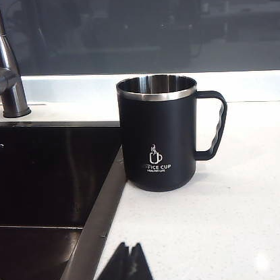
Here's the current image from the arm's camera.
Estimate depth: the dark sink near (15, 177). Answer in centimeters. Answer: About 54.4 cm.
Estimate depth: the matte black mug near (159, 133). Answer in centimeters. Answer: About 29.8 cm.
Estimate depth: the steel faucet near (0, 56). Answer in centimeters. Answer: About 53.3 cm.
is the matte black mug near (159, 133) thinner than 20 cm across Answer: Yes.
